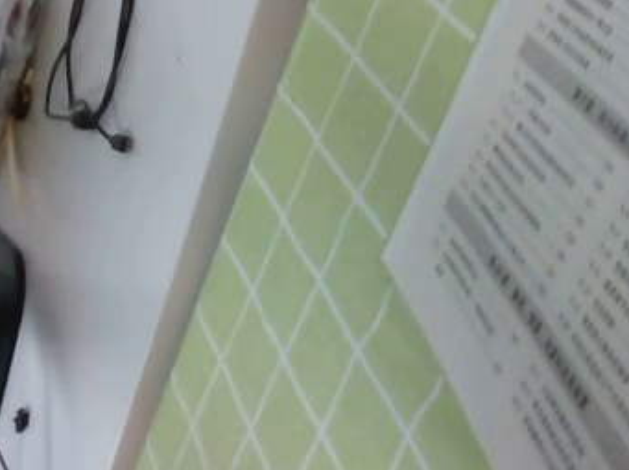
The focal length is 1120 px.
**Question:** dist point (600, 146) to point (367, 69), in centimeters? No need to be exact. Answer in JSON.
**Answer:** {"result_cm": 13}

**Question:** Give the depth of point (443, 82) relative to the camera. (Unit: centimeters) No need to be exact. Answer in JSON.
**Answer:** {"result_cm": 35}

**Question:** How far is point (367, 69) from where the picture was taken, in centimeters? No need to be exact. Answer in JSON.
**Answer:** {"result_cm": 39}

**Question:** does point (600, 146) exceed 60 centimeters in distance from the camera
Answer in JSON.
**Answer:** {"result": false}

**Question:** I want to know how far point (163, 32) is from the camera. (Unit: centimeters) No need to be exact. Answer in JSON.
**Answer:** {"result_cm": 55}

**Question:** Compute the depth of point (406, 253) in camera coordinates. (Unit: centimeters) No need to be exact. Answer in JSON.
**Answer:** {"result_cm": 35}

